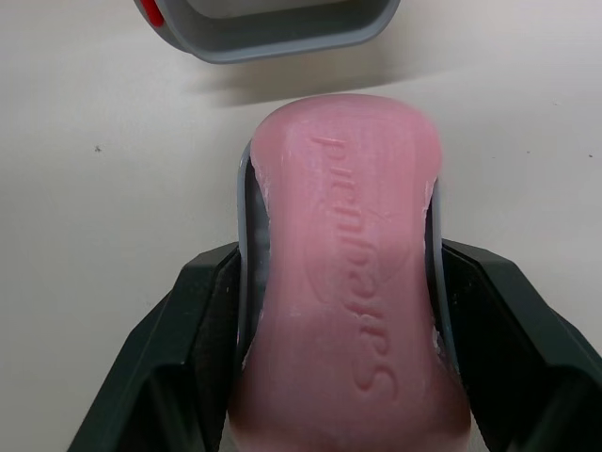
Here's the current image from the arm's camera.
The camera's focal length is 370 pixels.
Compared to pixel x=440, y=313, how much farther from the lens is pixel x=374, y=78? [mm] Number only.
37
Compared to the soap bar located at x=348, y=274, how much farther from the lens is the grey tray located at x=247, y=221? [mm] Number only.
20
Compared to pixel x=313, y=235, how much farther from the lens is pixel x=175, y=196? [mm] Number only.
44
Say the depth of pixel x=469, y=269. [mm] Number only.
76
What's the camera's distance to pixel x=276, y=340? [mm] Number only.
70
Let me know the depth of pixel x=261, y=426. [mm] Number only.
67
